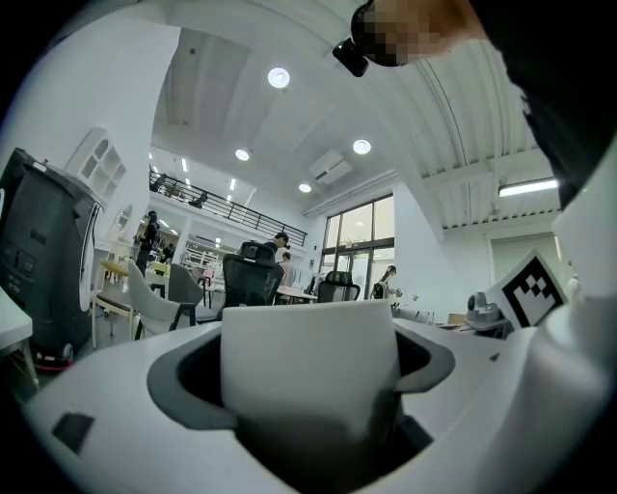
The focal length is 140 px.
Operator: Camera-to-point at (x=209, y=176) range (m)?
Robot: 5.1 meters
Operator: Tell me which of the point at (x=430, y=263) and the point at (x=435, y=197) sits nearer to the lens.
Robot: the point at (x=435, y=197)
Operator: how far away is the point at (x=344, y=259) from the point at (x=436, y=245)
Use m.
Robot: 3.2 meters
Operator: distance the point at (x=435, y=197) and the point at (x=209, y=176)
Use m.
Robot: 7.4 meters
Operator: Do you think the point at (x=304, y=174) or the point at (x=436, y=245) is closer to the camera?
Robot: the point at (x=436, y=245)
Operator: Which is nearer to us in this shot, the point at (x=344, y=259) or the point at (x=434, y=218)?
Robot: the point at (x=434, y=218)
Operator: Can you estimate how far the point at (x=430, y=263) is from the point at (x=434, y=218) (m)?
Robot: 1.1 meters
